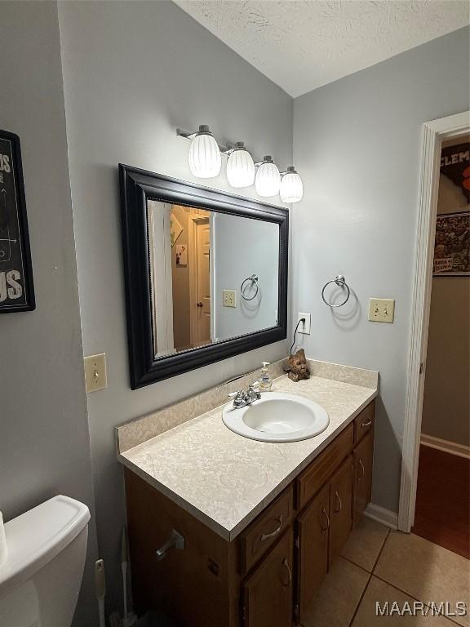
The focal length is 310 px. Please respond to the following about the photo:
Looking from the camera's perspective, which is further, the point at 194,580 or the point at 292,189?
the point at 292,189

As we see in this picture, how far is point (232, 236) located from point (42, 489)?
1205 millimetres

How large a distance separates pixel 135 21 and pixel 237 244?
89cm

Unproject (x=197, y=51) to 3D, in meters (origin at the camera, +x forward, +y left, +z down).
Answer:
(1.27, 0.15, -1.07)

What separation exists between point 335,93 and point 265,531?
2.01 m

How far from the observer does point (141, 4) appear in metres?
1.07

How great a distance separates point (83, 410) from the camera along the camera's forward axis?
975 mm

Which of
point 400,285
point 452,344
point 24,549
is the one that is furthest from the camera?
point 452,344

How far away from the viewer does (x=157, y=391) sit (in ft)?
4.03

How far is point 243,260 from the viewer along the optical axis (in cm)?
163

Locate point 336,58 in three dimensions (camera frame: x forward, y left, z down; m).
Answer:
(1.48, -0.48, -1.21)

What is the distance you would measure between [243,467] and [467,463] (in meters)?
2.19

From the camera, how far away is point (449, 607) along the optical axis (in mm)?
1307

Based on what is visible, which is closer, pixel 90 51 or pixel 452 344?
pixel 90 51

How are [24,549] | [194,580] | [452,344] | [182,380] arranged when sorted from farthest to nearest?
[452,344] → [182,380] → [194,580] → [24,549]

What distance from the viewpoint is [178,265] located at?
1.27 meters

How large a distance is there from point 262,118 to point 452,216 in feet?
5.55

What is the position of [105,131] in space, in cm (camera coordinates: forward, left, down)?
(101, 42, -59)

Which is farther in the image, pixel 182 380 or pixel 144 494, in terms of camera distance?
pixel 182 380

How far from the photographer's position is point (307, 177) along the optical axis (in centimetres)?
180

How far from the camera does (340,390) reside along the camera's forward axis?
5.43 ft

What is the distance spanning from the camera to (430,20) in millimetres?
1261

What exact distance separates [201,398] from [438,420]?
214 cm
